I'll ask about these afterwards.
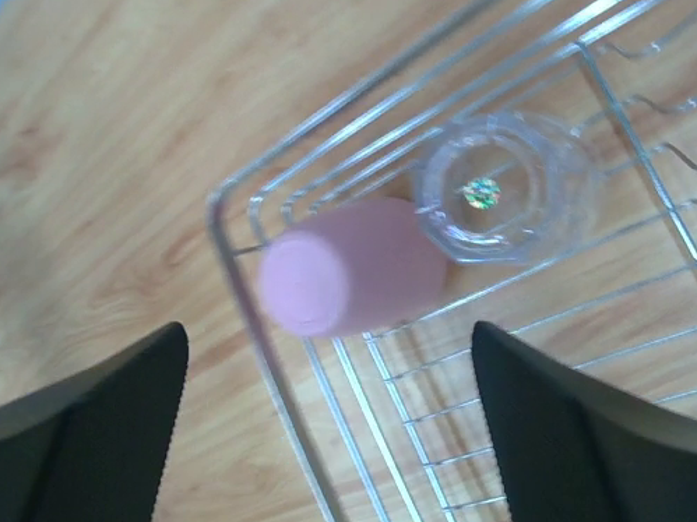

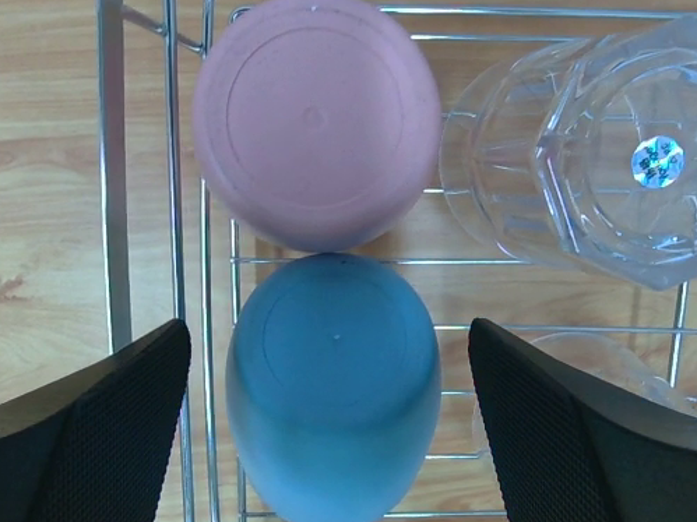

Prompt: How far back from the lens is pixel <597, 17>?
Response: 23.9 cm.

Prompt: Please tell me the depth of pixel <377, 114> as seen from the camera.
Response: 11.1 cm.

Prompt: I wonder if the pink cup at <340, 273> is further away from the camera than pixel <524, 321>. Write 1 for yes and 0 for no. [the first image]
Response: 0

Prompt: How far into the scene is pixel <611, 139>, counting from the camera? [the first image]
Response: 30.9 cm.

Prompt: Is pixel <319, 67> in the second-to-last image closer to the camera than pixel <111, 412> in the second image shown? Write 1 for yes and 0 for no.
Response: 0

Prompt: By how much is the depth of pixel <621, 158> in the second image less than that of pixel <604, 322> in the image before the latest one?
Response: 18.4 cm.

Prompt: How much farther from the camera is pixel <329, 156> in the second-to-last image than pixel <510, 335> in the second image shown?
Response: 26.7 cm.

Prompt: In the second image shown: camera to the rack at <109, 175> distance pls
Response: 13.3 cm.

